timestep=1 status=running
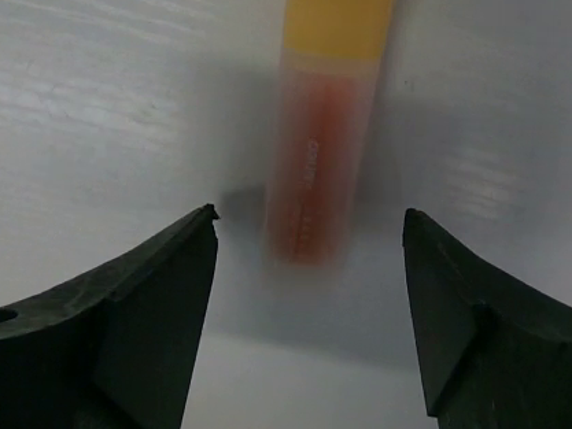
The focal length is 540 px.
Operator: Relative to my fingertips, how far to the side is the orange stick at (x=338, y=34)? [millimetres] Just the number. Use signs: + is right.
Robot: 8
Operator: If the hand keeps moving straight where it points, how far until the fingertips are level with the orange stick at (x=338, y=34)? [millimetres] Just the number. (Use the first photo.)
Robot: 17
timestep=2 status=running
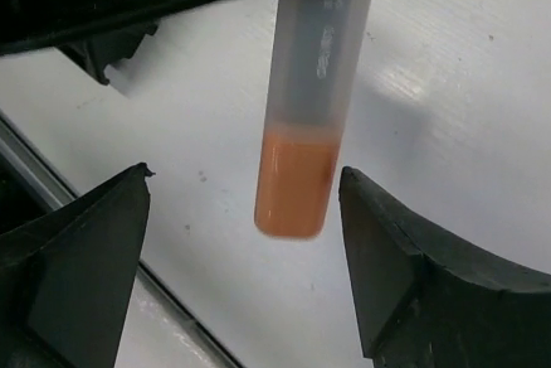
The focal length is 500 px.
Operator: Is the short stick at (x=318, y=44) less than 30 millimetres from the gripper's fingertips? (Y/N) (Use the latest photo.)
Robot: N
